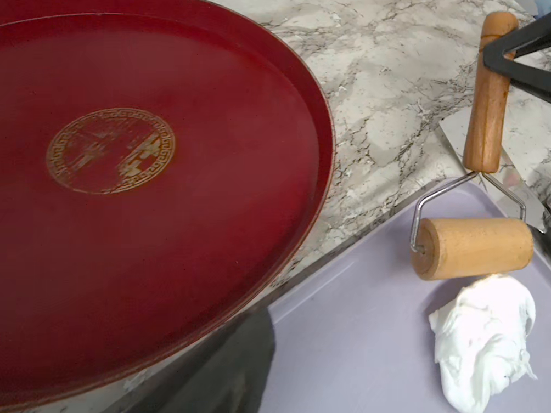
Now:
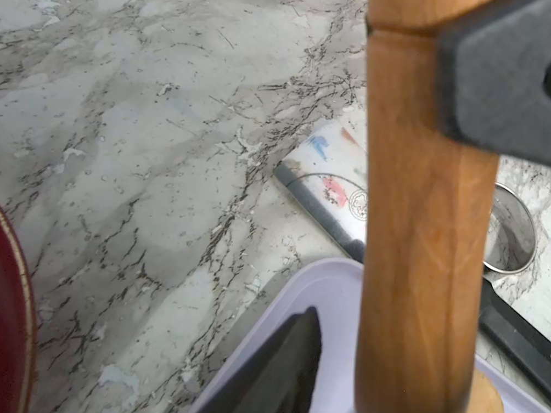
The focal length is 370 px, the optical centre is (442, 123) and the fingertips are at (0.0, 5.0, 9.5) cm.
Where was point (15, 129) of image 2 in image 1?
[320, 71]
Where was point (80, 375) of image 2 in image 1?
[339, 188]
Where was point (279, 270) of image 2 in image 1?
[434, 179]
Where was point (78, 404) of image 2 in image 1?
[337, 200]
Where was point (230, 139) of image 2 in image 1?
[414, 103]
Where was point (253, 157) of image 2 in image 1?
[425, 116]
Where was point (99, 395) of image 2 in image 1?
[346, 200]
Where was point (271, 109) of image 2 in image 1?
[437, 94]
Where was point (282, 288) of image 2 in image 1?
[433, 187]
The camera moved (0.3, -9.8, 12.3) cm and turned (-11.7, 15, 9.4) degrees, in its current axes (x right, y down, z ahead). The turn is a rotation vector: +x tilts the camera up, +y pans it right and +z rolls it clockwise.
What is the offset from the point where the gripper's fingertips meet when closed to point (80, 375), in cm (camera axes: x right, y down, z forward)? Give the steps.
Same point in image 1: (339, 188)
Lens distortion: small
Corrected for the turn = (339, 188) rotated by (11.7, -15, -9.4) degrees = (235, 140)
Shift in y = 140 - 375 = -235 px
Pixels from centre = 140 - 123 = 17 px
Depth = (focal length × move down - pixels from centre × move ahead) / shift = (370 × (-9.8) - 17 × 12.3) / (-235) = (-3626 - 209.1) / (-235) = -3835.1 / (-235) = 16.3 cm
Right of the camera ≈ -16.0 cm
Down from the camera ≈ 10.4 cm
From the fingertips = (right, down, depth) - fingertips = (-16.0, 10.4, 16.3) - (0.0, 5.0, 9.5) = (-16.0, 5.4, 6.8) cm
Would closing now pinch that exact spot? no
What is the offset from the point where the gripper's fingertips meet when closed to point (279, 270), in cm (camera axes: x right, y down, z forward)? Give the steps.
Same point in image 1: (434, 179)
Lens distortion: small
Corrected for the turn = (434, 179) rotated by (11.7, -15, -9.4) degrees = (338, 112)
Shift in y = 112 - 270 = -158 px
Pixels from centre = 112 - 123 = -11 px
Depth = (focal length × move down - pixels from centre × move ahead) / shift = (370 × (-9.8) - (-11) × 12.3) / (-158) = (-3626 - (-135.3)) / (-158) = -3490.7 / (-158) = 22.1 cm
Right of the camera ≈ -9.8 cm
Down from the camera ≈ 8.3 cm
From the fingertips = (right, down, depth) - fingertips = (-9.8, 8.3, 22.1) - (0.0, 5.0, 9.5) = (-9.8, 3.3, 12.6) cm
Would closing now pinch that exact spot? no
